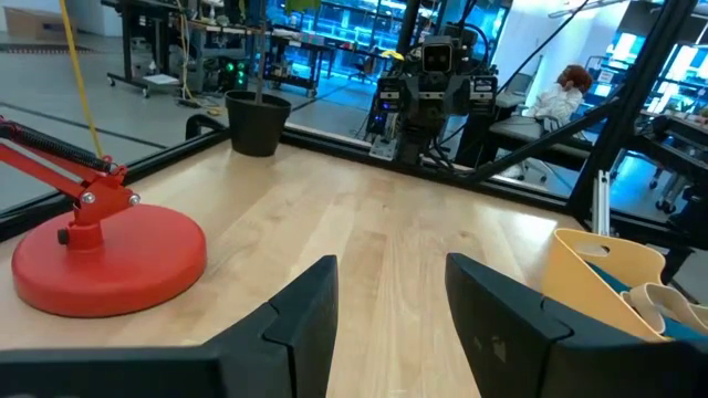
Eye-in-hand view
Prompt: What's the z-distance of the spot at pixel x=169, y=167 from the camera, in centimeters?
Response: 54.3

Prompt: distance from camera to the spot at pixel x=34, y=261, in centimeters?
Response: 27.7

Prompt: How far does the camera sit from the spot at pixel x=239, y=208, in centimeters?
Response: 47.6

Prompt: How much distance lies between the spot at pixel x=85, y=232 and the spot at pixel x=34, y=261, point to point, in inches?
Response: 1.5

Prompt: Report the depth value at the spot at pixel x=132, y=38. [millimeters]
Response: 4163

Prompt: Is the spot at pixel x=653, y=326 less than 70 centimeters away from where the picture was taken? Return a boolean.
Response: True

